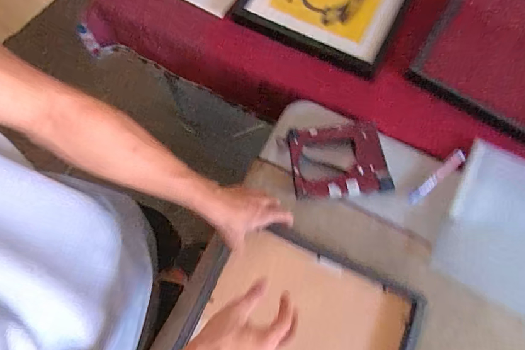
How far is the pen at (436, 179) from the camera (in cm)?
60.2
